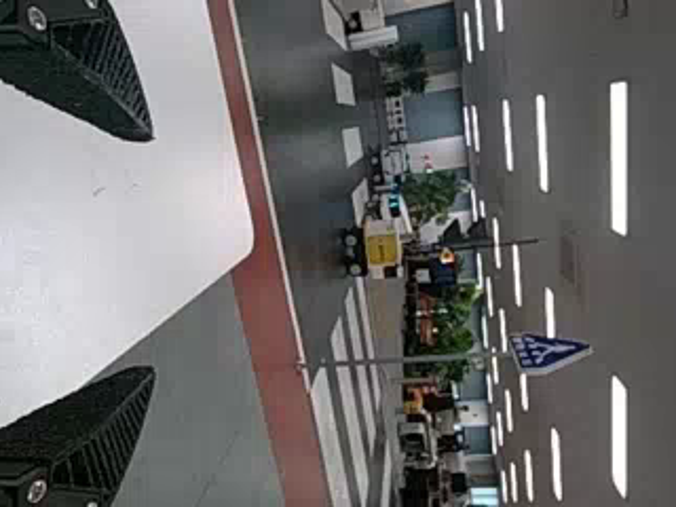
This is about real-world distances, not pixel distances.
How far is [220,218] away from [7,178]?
0.31 metres

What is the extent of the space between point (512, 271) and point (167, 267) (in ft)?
31.18

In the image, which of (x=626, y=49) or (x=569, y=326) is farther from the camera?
(x=569, y=326)

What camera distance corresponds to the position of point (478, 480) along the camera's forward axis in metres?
11.70

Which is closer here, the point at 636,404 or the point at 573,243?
the point at 636,404

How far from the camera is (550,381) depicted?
22.990 ft

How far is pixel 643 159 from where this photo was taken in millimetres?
3419

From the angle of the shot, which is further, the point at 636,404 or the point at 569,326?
the point at 569,326

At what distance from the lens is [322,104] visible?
545.3 cm

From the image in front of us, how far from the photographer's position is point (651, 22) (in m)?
3.08

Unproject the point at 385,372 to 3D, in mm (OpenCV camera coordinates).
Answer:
(765, 1936, 7455)

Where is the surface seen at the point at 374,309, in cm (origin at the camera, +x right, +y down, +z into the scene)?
(57.1, 87.5, 719.1)

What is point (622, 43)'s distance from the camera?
3.53 m

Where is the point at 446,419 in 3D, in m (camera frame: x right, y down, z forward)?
(2.342, 3.584, 9.914)

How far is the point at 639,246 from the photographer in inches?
145.15

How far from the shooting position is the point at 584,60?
14.293 feet

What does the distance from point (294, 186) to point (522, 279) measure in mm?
5975

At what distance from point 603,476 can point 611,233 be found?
2878 millimetres

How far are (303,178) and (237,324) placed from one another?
78.73 inches

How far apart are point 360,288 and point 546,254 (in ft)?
9.06

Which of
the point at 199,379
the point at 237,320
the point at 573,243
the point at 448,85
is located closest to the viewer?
the point at 199,379

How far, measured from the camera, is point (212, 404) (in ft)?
7.16

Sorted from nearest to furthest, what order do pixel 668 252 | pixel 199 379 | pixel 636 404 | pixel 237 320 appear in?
pixel 199 379 → pixel 237 320 → pixel 668 252 → pixel 636 404
